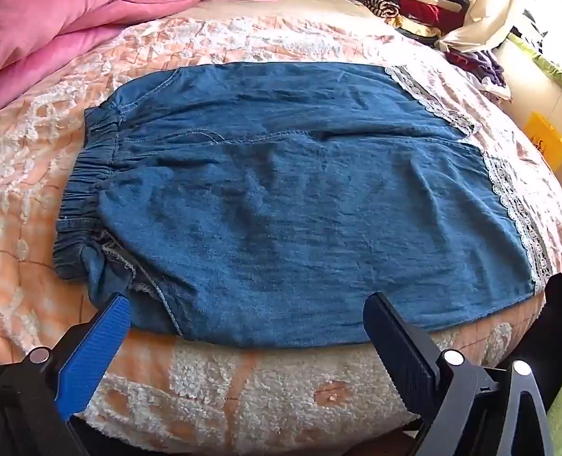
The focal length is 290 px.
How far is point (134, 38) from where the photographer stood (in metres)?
0.447

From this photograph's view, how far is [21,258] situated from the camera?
0.161 meters

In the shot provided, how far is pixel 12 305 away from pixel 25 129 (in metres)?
0.243

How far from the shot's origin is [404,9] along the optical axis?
4.158 feet

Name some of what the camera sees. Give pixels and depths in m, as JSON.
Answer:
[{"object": "bed", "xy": [199, 392], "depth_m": 0.158}]

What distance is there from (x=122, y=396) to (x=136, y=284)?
0.081m

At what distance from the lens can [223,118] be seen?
269 millimetres

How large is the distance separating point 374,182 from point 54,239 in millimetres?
276

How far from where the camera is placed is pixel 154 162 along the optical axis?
0.697 feet

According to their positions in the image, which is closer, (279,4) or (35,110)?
(35,110)

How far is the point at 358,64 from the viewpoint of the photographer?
0.423 metres

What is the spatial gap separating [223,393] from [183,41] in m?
0.528

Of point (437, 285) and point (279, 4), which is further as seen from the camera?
point (279, 4)

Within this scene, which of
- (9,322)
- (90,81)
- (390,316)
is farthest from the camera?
(90,81)

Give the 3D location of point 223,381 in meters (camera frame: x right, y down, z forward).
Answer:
(-0.034, 0.099, 0.163)

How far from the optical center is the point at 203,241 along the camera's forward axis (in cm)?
18.8

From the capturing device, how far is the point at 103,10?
392 mm

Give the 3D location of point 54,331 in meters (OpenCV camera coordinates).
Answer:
(-0.156, 0.076, 0.144)
